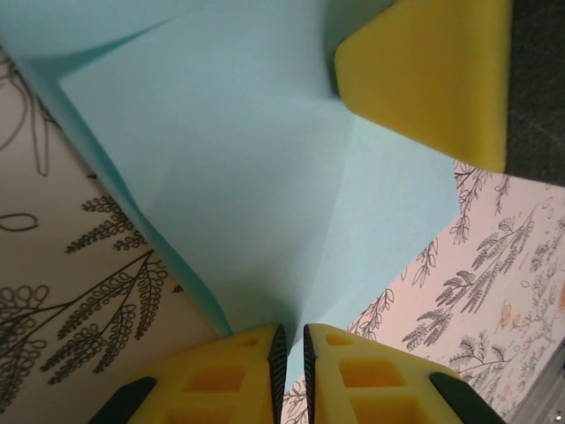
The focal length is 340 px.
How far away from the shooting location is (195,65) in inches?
2.56

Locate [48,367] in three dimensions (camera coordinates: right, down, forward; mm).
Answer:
(-44, 28, 63)

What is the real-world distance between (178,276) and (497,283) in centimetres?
16.4

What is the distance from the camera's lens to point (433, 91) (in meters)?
0.06

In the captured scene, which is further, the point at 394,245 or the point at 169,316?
the point at 394,245

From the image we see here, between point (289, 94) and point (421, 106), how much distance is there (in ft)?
0.10

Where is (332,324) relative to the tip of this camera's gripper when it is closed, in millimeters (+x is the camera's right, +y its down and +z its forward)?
(13, 0, 11)

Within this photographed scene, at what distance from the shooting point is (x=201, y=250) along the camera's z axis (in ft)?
0.24

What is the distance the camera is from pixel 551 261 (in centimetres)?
21.2

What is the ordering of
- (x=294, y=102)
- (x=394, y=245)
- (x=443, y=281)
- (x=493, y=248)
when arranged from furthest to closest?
(x=493, y=248) → (x=443, y=281) → (x=394, y=245) → (x=294, y=102)

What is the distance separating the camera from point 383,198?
0.11 metres

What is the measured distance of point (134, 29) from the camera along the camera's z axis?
58 millimetres

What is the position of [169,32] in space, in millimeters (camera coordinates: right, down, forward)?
(-21, -32, 61)

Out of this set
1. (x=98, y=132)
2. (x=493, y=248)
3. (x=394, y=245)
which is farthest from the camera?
(x=493, y=248)

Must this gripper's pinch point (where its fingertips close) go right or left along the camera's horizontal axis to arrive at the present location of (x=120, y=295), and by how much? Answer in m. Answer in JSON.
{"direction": "left", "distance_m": 0.034}

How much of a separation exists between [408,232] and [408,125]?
0.186 ft

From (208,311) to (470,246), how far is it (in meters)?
0.12

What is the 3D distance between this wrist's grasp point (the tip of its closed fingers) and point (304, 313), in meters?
0.008

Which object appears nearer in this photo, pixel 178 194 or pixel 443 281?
pixel 178 194

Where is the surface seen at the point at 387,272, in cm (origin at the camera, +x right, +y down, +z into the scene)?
(3.5, 2.0, 11.6)

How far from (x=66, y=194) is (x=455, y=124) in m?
0.07

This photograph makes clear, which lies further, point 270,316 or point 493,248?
point 493,248

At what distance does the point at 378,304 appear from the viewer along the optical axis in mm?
117

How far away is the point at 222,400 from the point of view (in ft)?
0.19

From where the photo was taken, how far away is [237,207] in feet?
0.25

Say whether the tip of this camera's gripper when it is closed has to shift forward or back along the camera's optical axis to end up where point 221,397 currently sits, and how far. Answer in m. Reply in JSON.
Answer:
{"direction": "back", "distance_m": 0.036}

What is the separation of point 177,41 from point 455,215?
4.56 inches
